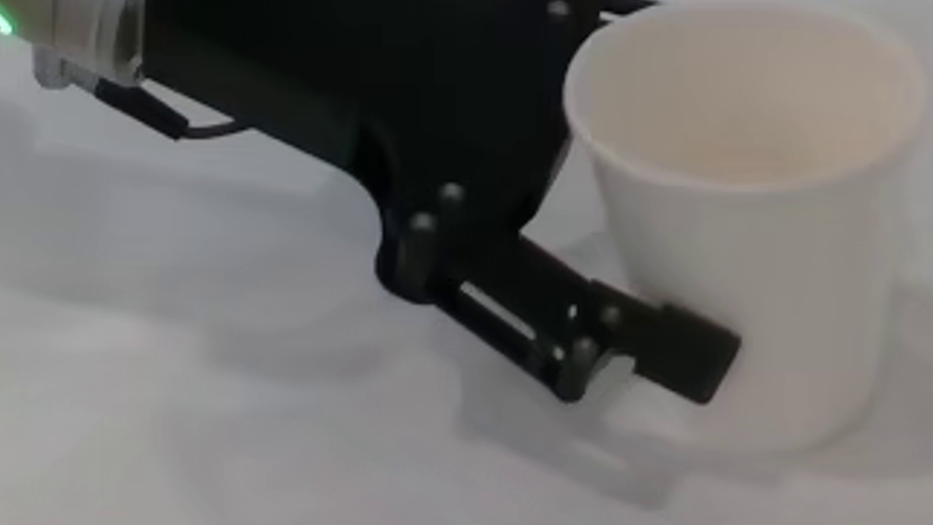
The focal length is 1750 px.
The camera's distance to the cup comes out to 0.394 m.
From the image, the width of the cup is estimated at 0.063 m.
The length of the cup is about 0.101 m.
